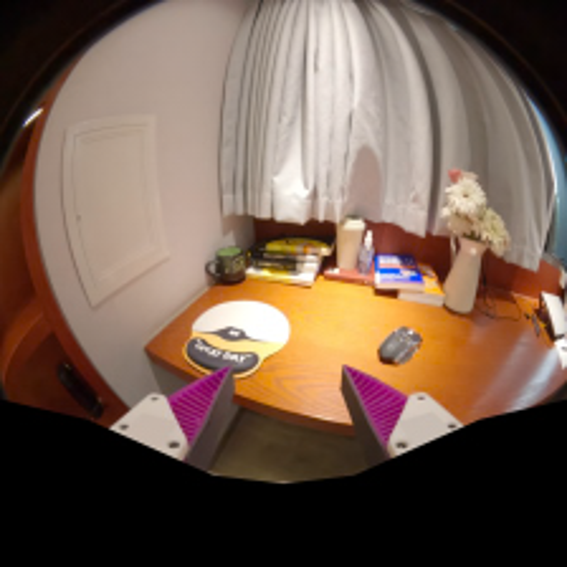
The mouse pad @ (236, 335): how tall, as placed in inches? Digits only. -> 0.9
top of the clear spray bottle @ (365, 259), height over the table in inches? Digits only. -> 5.6
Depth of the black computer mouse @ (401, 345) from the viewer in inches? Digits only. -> 14.9
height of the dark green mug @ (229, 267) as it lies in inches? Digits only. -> 4.0
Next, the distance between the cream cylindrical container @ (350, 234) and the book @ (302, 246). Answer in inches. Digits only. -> 6.2
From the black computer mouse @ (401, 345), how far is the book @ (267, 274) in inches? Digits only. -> 17.5
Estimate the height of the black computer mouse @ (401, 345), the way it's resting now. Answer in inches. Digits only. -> 1.5
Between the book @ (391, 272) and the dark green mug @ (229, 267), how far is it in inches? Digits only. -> 19.1
